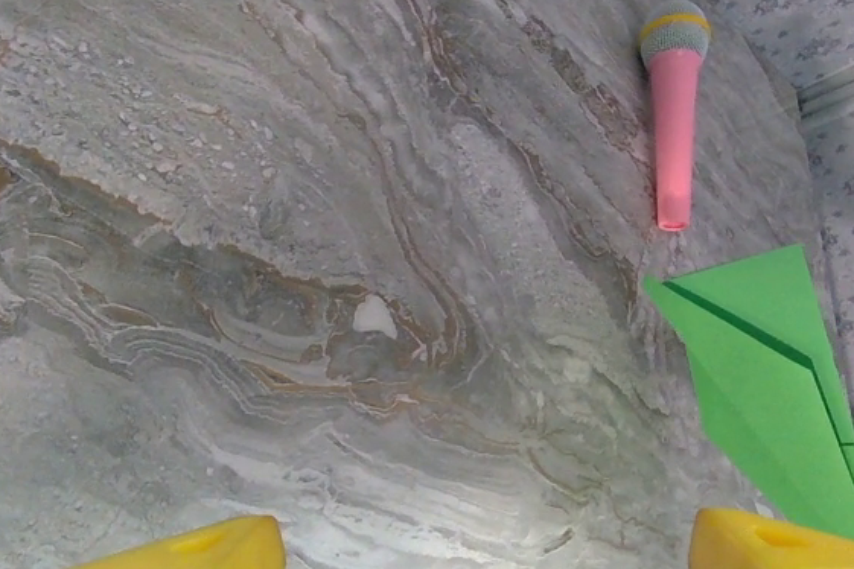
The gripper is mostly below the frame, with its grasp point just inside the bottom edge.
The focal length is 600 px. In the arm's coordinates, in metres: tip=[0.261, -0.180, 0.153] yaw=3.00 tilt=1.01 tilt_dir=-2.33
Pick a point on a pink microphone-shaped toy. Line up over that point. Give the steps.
Pink microphone-shaped toy: at (673, 114)
Where the gripper would land: (189, 529)
Offset right in the picture ~ 0.284 m
Offset up in the picture ~ 0.282 m
Picture right, in the arm's axes = (cos(yaw), sin(yaw)) = (cos(3.00), sin(3.00)) = (-0.990, 0.141)
Picture up, in the arm's axes = (-sin(yaw), cos(yaw)) = (-0.141, -0.990)
Move = offset right * picture right + offset up * picture up = 0.284 * (-0.990, 0.141) + 0.282 * (-0.141, -0.990) = (-0.321, -0.239) m
New position = tip + move = (0.261, -0.180) + (-0.321, -0.239) = (-0.060, -0.419) m
Length of the move = sqrt((-0.321)**2 + (-0.239)**2) = 0.400 m
Lined up before moving (within 0.02 m)? 0.400 >= 0.02, so no
